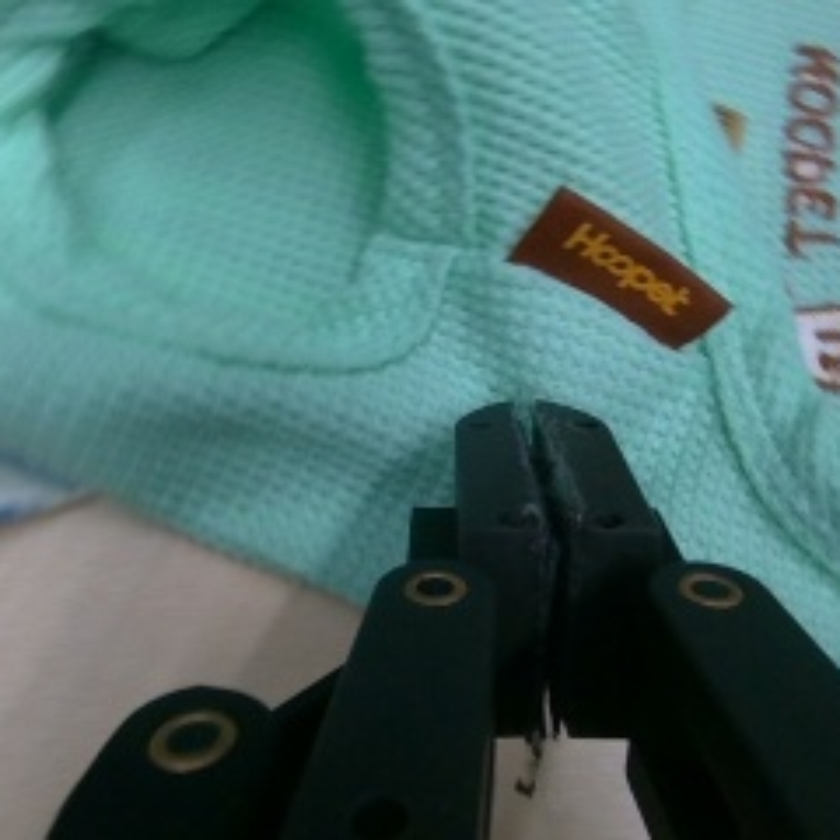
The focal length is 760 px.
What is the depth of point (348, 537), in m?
0.10
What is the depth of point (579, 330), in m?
0.11
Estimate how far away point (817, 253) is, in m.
0.13
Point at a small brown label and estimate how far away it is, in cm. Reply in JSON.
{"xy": [579, 246], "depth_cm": 11.3}
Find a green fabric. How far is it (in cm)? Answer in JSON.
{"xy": [131, 236], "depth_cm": 10.4}
